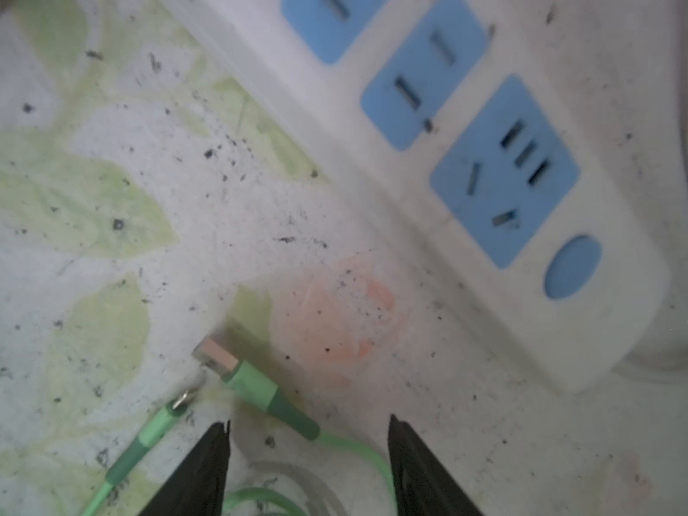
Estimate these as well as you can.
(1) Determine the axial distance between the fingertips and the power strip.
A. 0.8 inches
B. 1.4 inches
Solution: A. 0.8 inches
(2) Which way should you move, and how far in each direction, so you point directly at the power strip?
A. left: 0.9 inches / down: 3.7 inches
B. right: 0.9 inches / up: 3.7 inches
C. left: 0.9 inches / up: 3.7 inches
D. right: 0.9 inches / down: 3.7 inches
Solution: B. right: 0.9 inches / up: 3.7 inches
